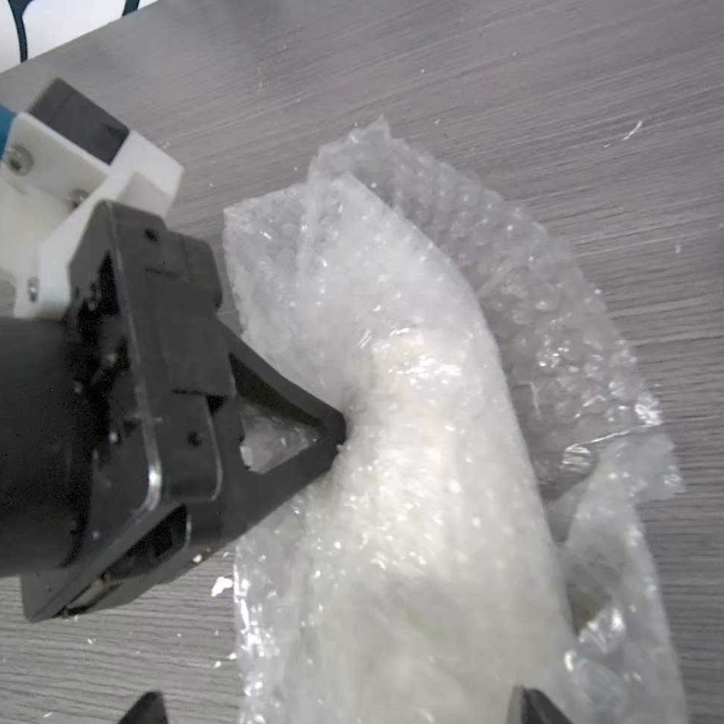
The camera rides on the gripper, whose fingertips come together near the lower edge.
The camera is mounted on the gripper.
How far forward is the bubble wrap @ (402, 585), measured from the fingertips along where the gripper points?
3.5 centimetres

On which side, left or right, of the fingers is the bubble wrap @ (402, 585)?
right

